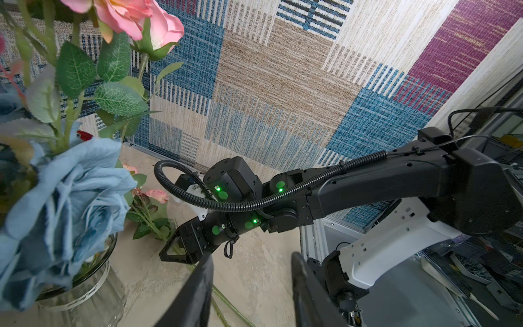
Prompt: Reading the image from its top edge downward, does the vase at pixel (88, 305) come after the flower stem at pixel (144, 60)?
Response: yes

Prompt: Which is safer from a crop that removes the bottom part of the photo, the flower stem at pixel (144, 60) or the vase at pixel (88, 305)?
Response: the flower stem

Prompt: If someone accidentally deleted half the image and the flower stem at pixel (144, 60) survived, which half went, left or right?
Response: right

